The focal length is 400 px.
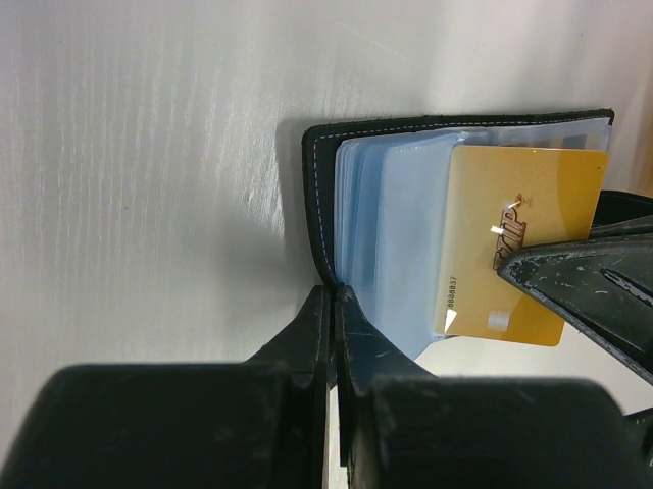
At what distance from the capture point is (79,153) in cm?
10.4

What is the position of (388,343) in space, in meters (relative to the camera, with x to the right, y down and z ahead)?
(0.013, 0.022, 0.090)

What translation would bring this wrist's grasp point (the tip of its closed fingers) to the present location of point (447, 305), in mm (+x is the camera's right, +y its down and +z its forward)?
(49, 7, 22)

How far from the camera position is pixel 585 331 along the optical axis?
0.156 meters

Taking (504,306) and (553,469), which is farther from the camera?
(504,306)

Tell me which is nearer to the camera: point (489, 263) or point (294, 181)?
point (294, 181)

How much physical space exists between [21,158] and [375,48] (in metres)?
0.106

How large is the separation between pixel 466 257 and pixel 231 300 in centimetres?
9.5

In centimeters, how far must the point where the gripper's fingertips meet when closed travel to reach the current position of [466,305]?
6.1

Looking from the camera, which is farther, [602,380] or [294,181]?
[602,380]

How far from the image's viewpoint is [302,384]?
0.041m

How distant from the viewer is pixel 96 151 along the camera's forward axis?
0.105 m

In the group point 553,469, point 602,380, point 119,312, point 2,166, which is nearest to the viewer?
point 553,469

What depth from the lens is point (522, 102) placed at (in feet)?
0.539

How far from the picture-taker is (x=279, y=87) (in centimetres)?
12.0

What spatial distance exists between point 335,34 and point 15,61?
8.3cm

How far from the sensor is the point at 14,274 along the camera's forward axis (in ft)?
0.351

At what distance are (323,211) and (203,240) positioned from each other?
0.131 ft

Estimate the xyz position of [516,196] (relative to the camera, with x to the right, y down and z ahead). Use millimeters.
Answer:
(71, -19, 152)

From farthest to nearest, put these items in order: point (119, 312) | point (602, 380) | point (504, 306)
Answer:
point (602, 380) > point (504, 306) > point (119, 312)

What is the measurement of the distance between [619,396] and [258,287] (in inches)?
13.05

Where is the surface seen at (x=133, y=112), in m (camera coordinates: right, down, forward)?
(-0.053, -0.036, 0.106)

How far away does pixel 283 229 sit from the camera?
0.450 feet

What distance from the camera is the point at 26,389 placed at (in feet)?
0.389

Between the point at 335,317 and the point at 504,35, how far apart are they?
124 millimetres

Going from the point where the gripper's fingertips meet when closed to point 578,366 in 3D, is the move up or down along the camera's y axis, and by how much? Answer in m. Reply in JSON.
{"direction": "down", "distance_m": 0.063}

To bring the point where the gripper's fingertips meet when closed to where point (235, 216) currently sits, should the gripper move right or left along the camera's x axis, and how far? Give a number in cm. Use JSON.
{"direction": "left", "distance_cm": 3.2}
